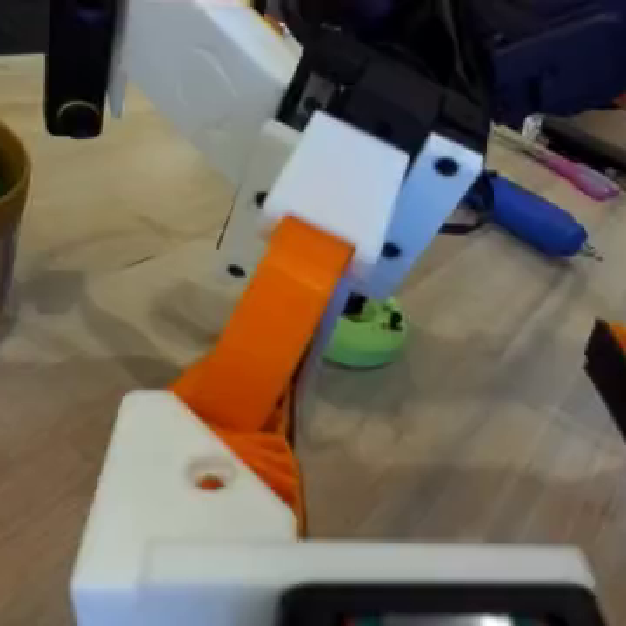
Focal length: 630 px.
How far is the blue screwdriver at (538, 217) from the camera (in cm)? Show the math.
Physical span ≈ 4.6 cm
Opposite edges: (523, 241), (549, 202)
Apparent span = √((549 − 523)² + (241 − 202)²) = 47 px
Distance from the camera = focal length × physical span / apparent span = 630 × 4.6 / 47 = 61.7 cm
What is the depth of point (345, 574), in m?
0.117
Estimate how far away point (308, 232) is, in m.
0.158
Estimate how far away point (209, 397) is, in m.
0.155
